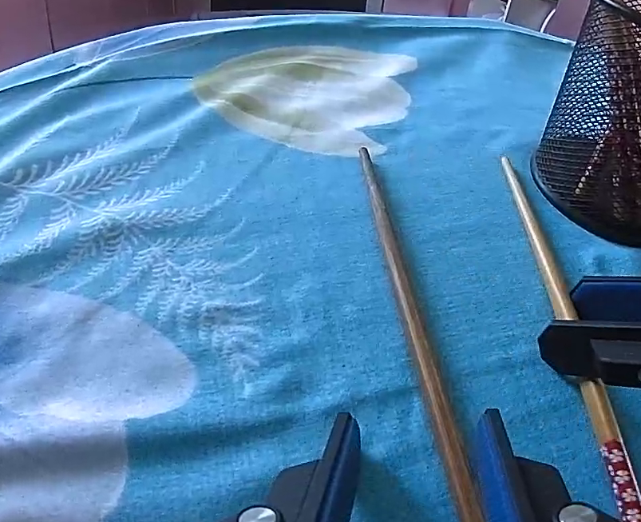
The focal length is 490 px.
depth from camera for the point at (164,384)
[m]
0.137 m from the camera.
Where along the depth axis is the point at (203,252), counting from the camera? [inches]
Looks like 6.9 in.
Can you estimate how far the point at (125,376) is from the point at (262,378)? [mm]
roughly 43 mm
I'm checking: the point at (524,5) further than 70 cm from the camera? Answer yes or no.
Yes
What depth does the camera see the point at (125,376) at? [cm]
13.8 cm or so.
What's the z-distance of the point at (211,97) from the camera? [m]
It's about 0.250 m away.
